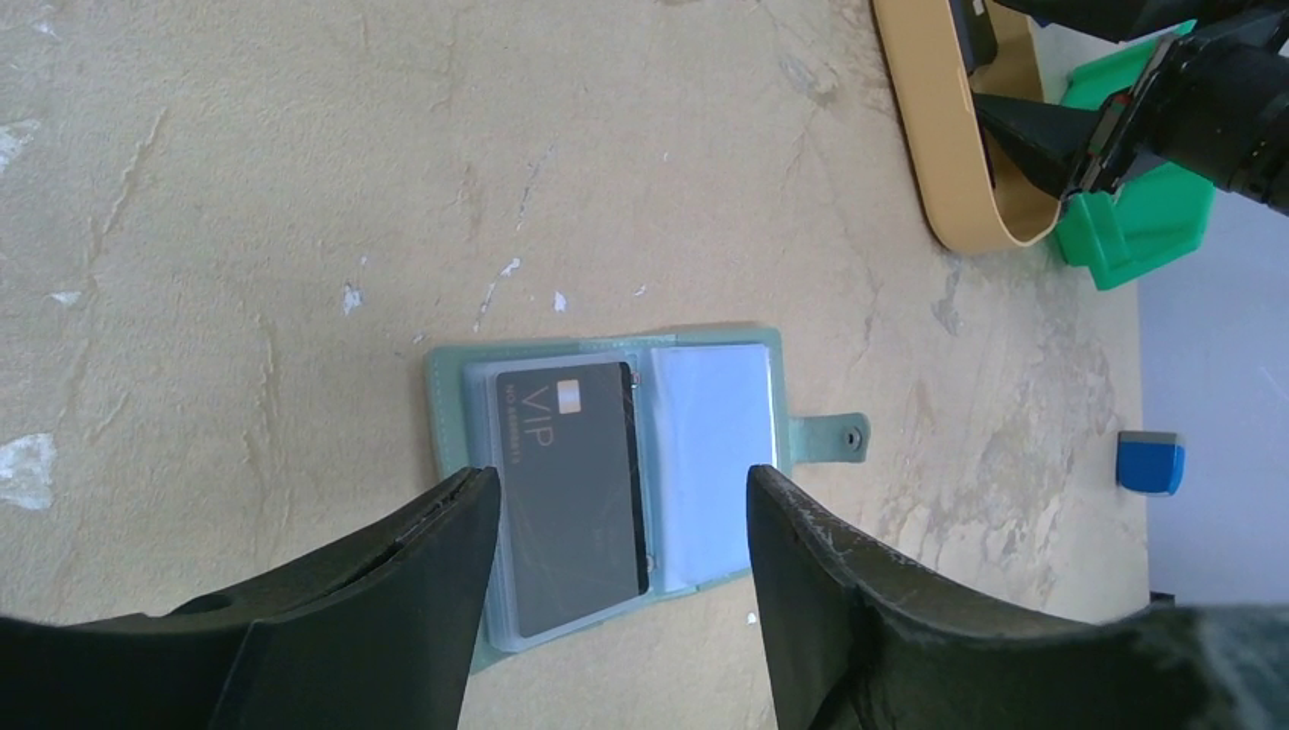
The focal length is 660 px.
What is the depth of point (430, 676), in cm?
10.1
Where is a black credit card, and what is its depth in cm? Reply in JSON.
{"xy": [566, 414], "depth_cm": 22.1}
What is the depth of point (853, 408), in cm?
34.0
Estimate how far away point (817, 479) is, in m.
0.319
